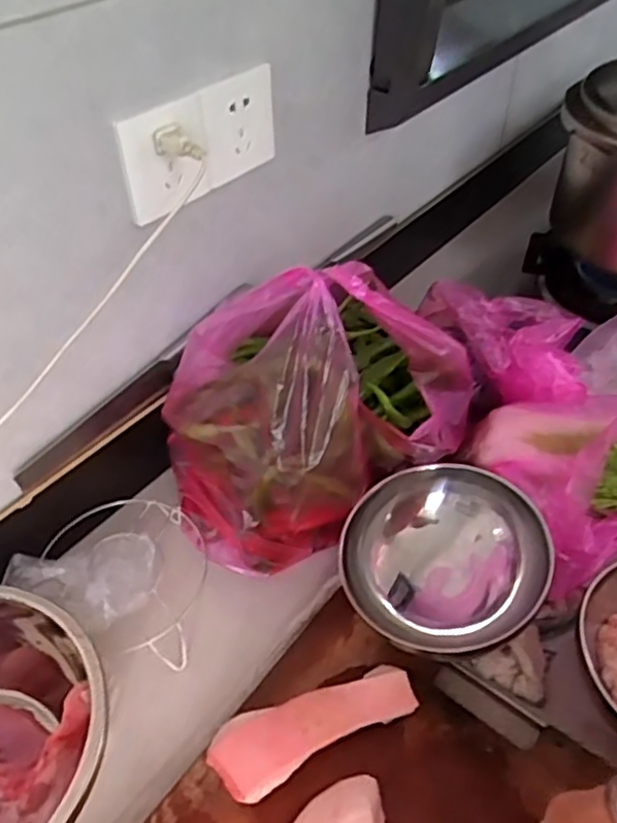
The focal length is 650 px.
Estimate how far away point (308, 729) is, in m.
0.480
